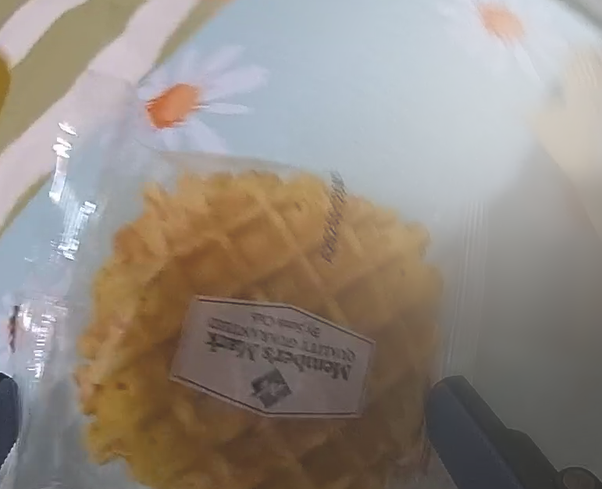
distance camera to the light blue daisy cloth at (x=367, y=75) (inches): 6.1
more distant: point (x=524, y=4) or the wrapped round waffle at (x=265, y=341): point (x=524, y=4)
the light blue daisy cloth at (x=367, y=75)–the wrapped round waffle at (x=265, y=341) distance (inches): 3.9
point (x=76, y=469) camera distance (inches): 4.5
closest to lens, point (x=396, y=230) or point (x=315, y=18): point (x=396, y=230)
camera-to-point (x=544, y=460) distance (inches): 2.9
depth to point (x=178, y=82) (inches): 6.4
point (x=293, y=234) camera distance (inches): 4.2
